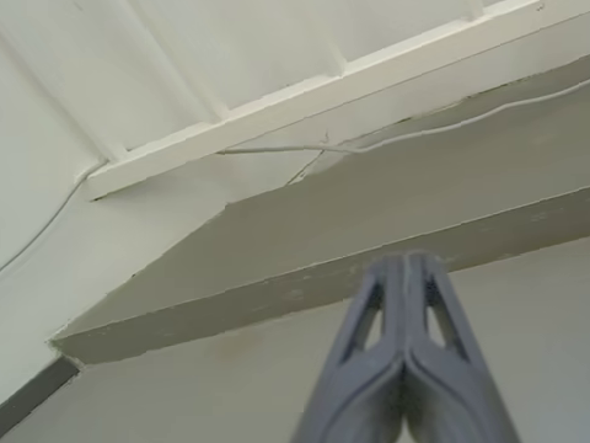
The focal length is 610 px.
Given pixel (208, 110) and pixel (553, 309), return the one closer to the camera.
A) pixel (208, 110) B) pixel (553, 309)
Answer: B
Looking at this photo, is pixel (538, 208) farther from the camera than pixel (157, 14)?
A) No B) Yes
Answer: A
I want to know how far pixel (208, 110) is from pixel (153, 20).
A) 24.5 centimetres B) 13.5 centimetres C) 80.9 centimetres D) 44.5 centimetres
Answer: B
